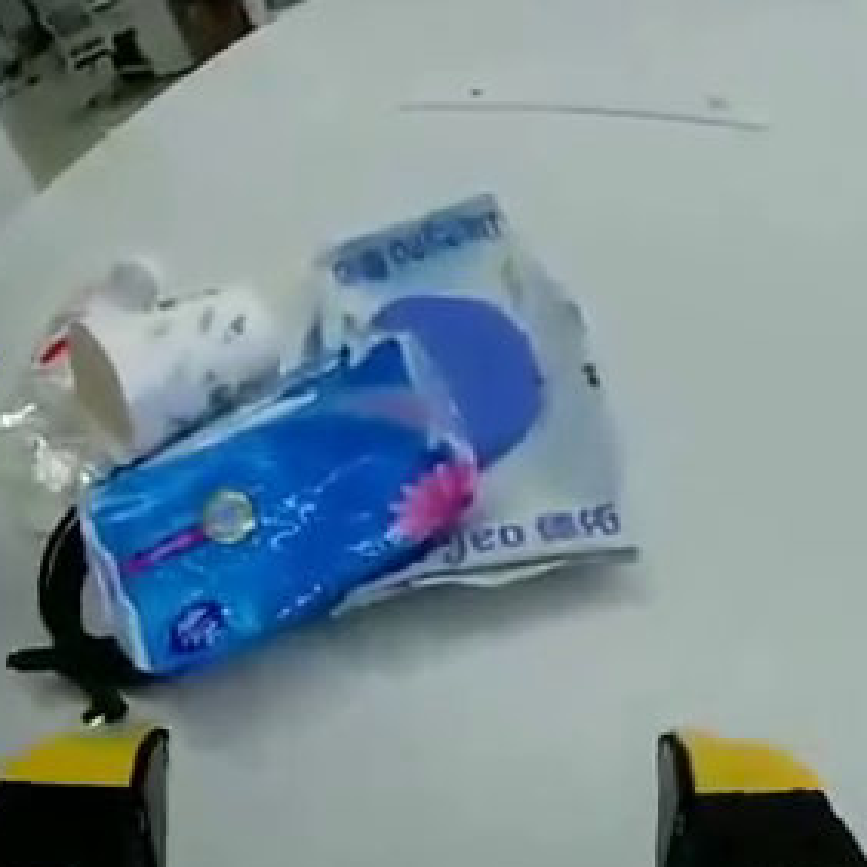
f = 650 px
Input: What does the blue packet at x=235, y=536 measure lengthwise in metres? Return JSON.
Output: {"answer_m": 0.137}
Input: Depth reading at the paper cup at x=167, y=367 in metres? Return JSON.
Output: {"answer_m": 0.248}
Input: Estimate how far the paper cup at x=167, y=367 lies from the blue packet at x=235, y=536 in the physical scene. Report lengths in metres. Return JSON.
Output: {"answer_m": 0.081}
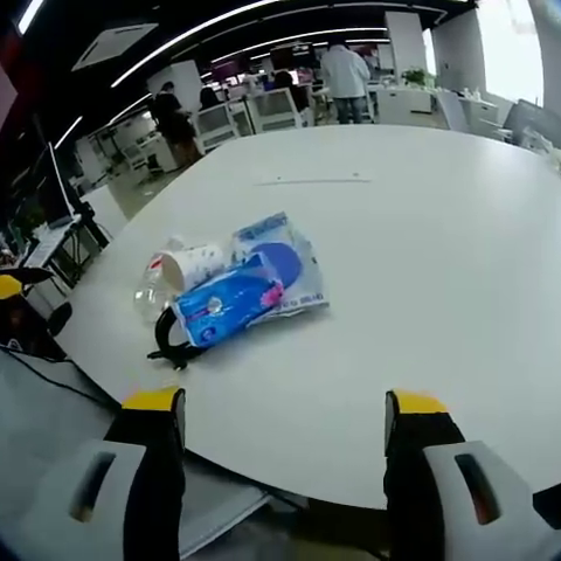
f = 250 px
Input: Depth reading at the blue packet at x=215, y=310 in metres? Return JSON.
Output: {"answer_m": 0.290}
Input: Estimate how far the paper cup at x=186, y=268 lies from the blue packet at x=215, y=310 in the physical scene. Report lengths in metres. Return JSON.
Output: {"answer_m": 0.078}
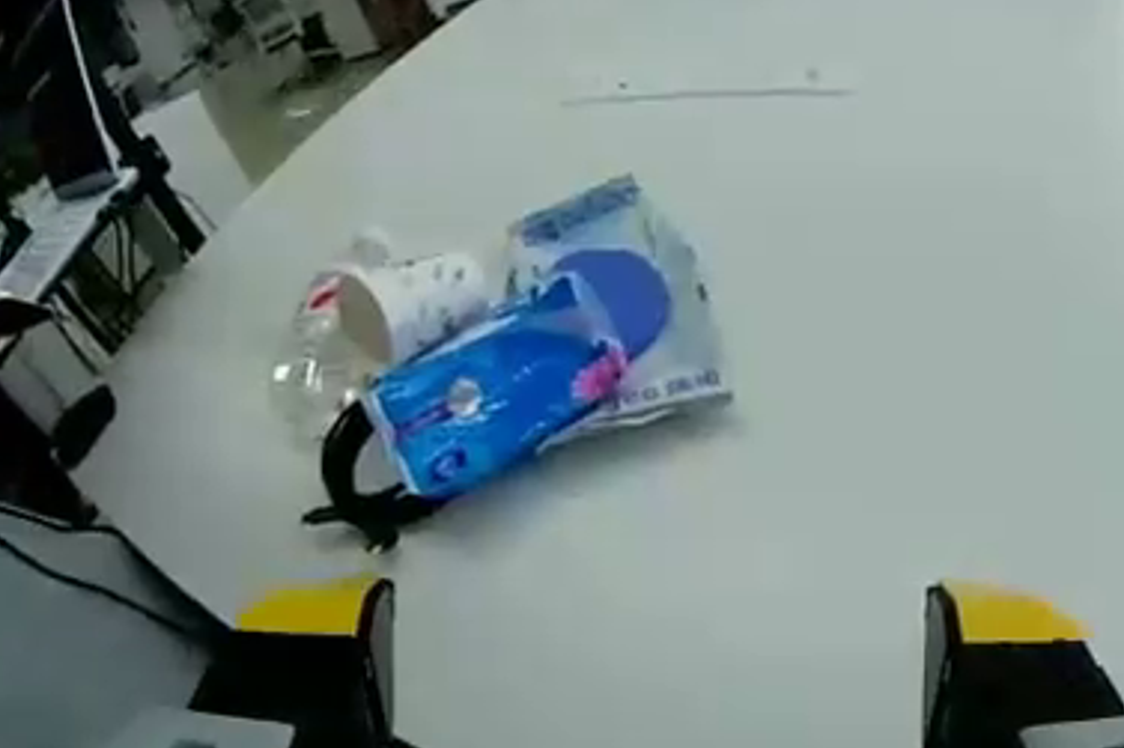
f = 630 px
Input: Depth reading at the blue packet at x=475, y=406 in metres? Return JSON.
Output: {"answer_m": 0.312}
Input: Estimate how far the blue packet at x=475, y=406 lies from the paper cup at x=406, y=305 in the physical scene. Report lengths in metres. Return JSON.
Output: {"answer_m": 0.082}
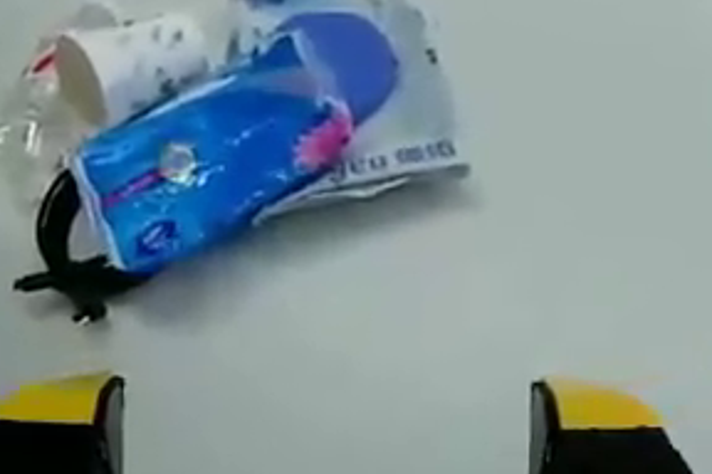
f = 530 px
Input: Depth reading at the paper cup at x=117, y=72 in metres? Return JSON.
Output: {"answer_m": 0.273}
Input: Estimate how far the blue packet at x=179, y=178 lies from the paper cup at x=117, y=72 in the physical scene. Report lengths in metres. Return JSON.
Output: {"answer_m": 0.081}
